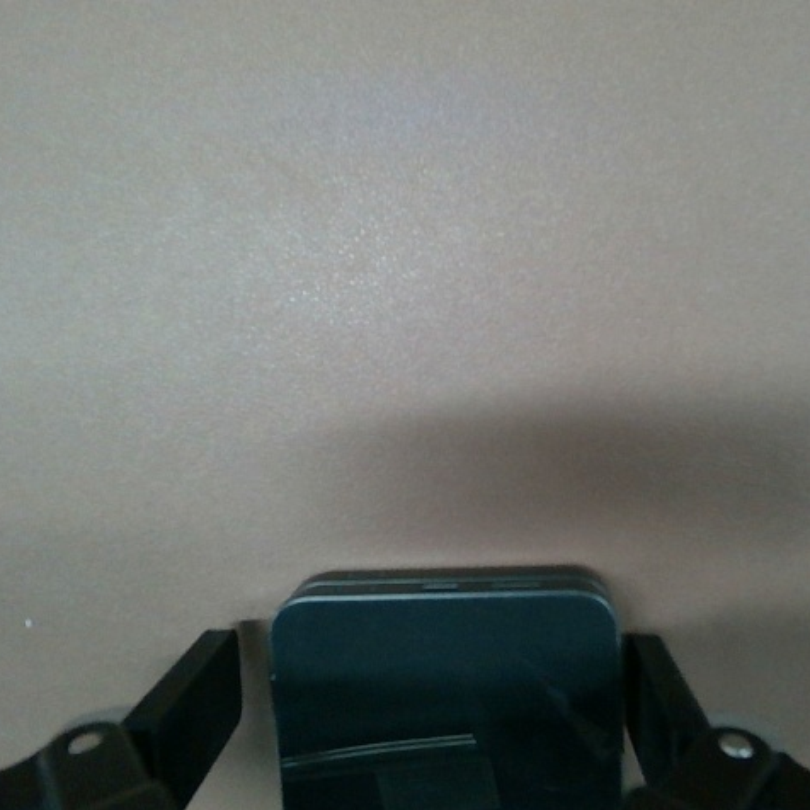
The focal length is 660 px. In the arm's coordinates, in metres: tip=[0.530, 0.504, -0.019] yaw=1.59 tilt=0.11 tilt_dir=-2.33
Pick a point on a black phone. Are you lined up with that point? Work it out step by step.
Black phone: pixel (446, 696)
Going straight down, the gripper lands at: (439, 650)
Gap right in the image ≈ 0.005 m
Gap up in the image ≈ 0.002 m
Image right, in the arm's axes = (cos(yaw), sin(yaw)) = (cos(1.59), sin(1.59)) = (-0.019, 1.000)
Image up, in the arm's axes = (-sin(yaw), cos(yaw)) = (-1.000, -0.019)
Move = gap right * image right + gap up * image up = 0.005 * (-0.019, 1.000) + 0.002 * (-1.000, -0.019) = (-0.002, 0.005) m
Target = tip + move = (0.530, 0.504) + (-0.002, 0.005) = (0.528, 0.509) m
Length of the move = sqrt((-0.002)^2 + 0.005^2) = 0.005 m
Lined up (within 0.02 m)? 0.005 < 0.02, so yes
